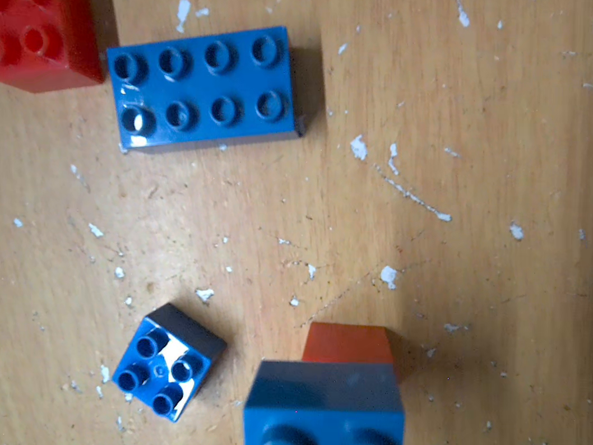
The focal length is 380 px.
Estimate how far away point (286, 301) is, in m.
0.161
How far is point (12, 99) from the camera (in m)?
0.155
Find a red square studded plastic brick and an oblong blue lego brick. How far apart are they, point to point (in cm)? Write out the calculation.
Red square studded plastic brick: pixel (32, 8), depth ≈ 13.2 cm
Oblong blue lego brick: pixel (200, 92), depth ≈ 13.1 cm
Gap across the image ≈ 6.5 cm
Depth gap = 13.2 − 13.1 = 0.1 cm
Distance = √(gap across the image² + depth gap²) = √(6.5² + 0.1²) = 6.5 cm
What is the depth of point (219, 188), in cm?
15.5
